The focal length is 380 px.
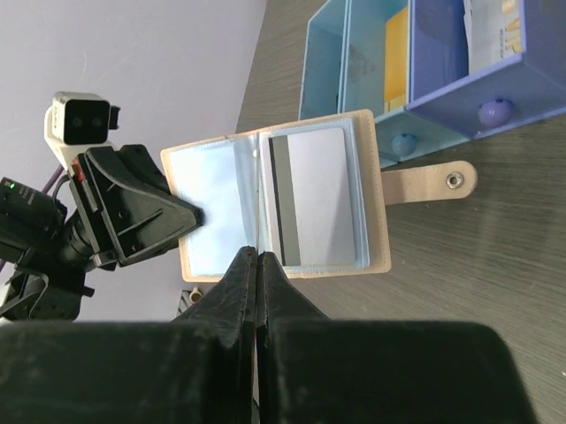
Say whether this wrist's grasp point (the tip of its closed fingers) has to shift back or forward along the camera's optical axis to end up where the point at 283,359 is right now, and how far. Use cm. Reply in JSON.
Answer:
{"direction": "back", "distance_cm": 11.5}

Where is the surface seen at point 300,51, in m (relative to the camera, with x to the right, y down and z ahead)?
(0.026, -0.247, 0.589)

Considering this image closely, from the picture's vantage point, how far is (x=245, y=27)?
2.673ft

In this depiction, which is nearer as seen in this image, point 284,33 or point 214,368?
point 214,368

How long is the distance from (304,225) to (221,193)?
0.06m

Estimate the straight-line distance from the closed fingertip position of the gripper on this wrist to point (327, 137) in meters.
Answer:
0.12

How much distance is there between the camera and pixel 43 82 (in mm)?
667

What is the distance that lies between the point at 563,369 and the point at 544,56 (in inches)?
7.00

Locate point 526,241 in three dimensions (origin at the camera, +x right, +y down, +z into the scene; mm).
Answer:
(159, 19, 255)

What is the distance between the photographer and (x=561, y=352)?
22.7 cm

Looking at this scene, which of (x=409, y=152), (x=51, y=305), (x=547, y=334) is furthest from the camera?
(x=51, y=305)

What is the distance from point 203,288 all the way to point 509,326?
59.6 cm

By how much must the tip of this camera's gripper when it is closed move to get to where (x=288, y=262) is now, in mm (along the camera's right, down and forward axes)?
(13, 16, 102)

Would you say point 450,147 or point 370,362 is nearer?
point 370,362

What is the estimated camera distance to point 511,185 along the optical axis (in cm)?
27.1

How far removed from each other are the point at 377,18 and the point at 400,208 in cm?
18.3

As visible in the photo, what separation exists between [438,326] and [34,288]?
1.388ft

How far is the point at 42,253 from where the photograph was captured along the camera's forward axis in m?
0.34

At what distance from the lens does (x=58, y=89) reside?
0.68 meters

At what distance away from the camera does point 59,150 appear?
315 millimetres

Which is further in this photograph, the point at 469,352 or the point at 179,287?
the point at 179,287

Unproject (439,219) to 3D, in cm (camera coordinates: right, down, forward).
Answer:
(12.7, 0.6, 31.6)

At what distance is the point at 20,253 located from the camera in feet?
1.10

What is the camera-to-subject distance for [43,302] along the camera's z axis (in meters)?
0.36

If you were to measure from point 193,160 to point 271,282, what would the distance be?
0.19 m

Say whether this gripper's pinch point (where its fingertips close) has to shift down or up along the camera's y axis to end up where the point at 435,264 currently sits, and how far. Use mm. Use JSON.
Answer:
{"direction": "down", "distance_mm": 25}

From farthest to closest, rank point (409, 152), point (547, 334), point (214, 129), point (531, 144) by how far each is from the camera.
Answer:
point (214, 129) > point (409, 152) > point (531, 144) > point (547, 334)
